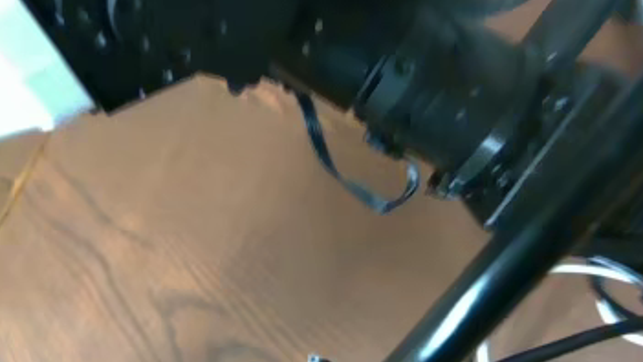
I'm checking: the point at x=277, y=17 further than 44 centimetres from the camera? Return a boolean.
false
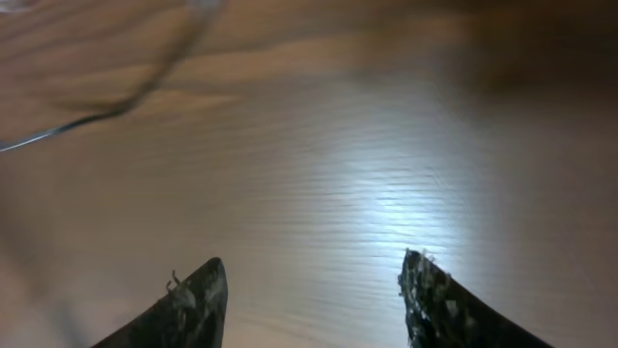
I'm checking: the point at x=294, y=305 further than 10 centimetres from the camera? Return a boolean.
true
